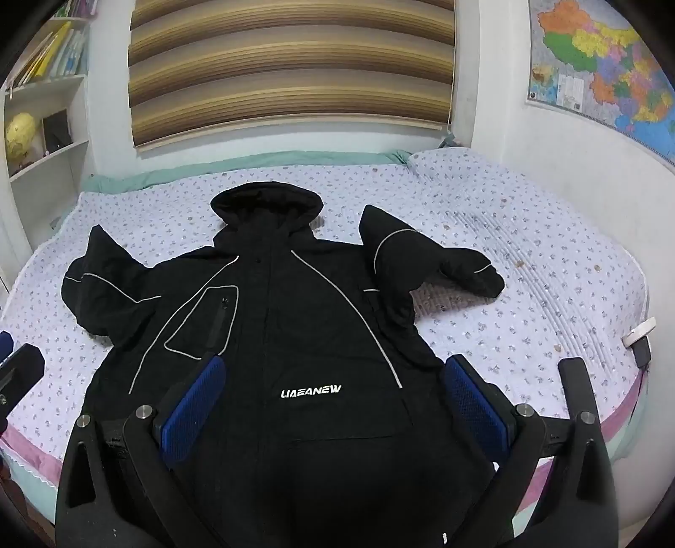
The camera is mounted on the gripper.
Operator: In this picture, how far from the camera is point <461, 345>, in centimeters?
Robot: 36.9 cm
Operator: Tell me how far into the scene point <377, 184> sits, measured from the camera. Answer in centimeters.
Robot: 86.3 cm
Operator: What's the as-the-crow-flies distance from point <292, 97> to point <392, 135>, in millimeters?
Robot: 454 mm
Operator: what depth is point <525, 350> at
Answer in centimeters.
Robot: 35.2 cm
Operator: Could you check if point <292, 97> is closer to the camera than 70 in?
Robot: yes
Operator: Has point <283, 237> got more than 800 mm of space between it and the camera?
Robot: no
